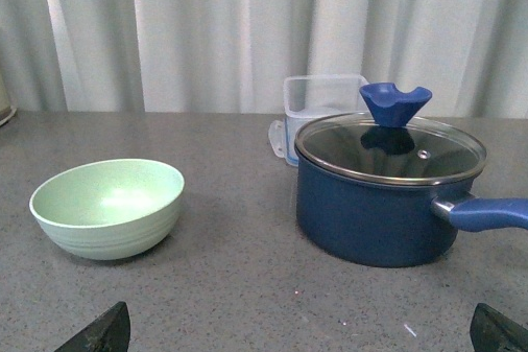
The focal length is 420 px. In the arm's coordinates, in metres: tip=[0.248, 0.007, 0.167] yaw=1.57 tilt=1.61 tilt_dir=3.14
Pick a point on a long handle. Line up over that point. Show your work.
Long handle: pixel (524, 220)
Going straight down, the gripper lands: below the picture
Gap right in the picture ≈ 0.160 m
Gap up in the picture ≈ 0.156 m
Picture right, in the arm's axes = (cos(yaw), sin(yaw)) = (cos(1.57), sin(1.57)) = (0.001, 1.000)
Picture up, in the arm's axes = (-sin(yaw), cos(yaw)) = (-1.000, 0.001)
Move = gap right × picture right + gap up × picture up = 0.160 × (0.001, 1.000) + 0.156 × (-1.000, 0.001) = (-0.156, 0.160) m
New position = tip + move = (0.248, 0.007) + (-0.156, 0.160) = (0.092, 0.167) m
Distance to move = √((-0.156)² + 0.160²) = 0.223 m
Lined up before the move (within 0.02 m)? 0.223 ≥ 0.02, so no
